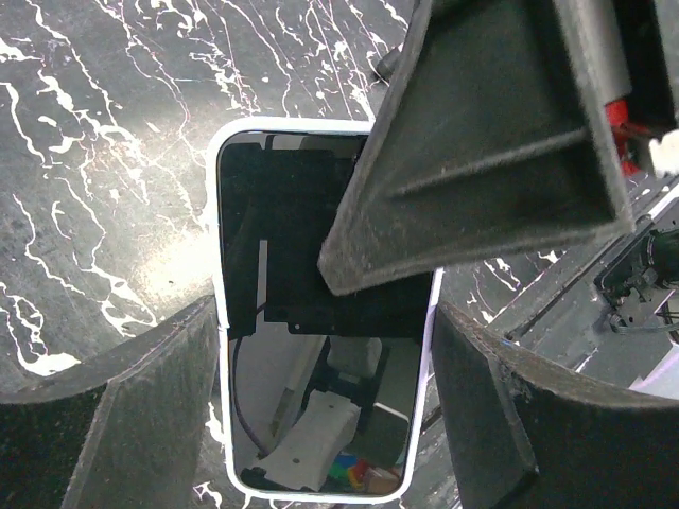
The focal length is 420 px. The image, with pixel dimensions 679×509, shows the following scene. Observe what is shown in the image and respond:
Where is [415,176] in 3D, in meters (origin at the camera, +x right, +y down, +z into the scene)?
(0.021, -0.021, 0.105)

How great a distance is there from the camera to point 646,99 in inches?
3.63

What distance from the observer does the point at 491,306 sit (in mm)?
386

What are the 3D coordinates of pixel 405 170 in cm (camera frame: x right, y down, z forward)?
(1.9, -2.2, 10.6)

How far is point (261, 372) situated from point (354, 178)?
77 mm

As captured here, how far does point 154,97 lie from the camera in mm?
318

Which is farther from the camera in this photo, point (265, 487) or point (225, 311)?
point (265, 487)

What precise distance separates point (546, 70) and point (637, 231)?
492 mm

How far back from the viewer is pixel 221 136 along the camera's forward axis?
0.119 meters

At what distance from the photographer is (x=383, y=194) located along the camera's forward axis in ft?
0.363

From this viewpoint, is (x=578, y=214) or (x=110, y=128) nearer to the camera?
(x=578, y=214)

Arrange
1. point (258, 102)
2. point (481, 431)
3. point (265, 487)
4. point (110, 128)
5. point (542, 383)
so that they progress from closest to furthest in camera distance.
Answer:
point (542, 383), point (481, 431), point (265, 487), point (110, 128), point (258, 102)

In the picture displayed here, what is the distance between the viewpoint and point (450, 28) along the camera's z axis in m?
0.088

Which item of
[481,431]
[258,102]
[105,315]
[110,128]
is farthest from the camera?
[258,102]

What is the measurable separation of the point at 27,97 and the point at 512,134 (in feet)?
1.096

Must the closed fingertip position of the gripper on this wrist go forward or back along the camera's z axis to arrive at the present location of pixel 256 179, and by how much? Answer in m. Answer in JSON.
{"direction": "back", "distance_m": 0.025}

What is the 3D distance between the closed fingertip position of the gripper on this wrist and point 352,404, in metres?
0.036

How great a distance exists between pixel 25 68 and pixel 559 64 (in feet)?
1.152

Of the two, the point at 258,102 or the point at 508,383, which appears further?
the point at 258,102

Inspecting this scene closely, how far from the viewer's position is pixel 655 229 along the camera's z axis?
462 mm

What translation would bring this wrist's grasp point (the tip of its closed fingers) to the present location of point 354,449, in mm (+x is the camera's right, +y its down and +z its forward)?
(11, 54, 6)

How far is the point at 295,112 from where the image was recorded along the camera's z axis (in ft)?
1.165

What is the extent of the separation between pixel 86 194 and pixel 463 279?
313 mm

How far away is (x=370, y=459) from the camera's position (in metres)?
0.157

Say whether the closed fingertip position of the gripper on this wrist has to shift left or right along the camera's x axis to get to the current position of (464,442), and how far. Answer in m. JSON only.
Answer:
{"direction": "right", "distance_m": 0.037}

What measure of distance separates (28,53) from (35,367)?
0.724 feet

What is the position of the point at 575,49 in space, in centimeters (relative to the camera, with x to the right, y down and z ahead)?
(4.4, -3.8, 7.4)
